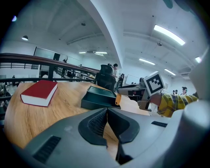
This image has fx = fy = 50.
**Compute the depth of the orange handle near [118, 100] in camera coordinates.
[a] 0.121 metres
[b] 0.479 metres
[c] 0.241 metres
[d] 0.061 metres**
c

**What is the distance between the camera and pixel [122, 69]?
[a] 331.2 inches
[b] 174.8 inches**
b

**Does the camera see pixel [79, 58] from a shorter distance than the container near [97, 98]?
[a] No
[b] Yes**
a

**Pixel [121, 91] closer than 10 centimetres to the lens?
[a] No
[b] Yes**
a

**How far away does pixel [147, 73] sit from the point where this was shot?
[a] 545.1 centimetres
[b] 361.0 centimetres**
b

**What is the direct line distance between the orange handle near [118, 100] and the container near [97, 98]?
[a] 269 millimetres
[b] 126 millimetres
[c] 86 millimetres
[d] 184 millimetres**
d

